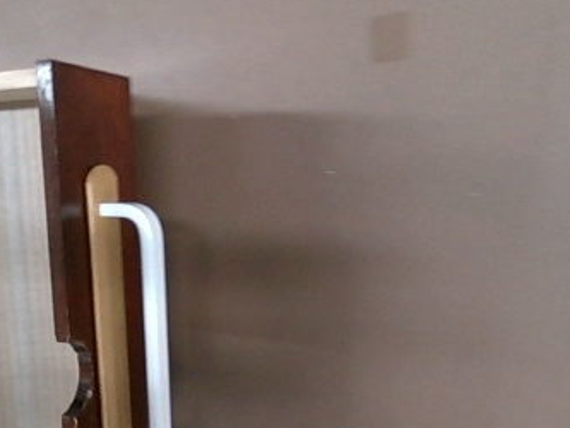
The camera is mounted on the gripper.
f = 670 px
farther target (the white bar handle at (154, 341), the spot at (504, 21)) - the spot at (504, 21)
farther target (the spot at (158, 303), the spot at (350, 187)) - the spot at (350, 187)
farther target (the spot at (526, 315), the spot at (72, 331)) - the spot at (526, 315)
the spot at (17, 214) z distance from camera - 399mm
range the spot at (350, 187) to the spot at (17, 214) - 216mm
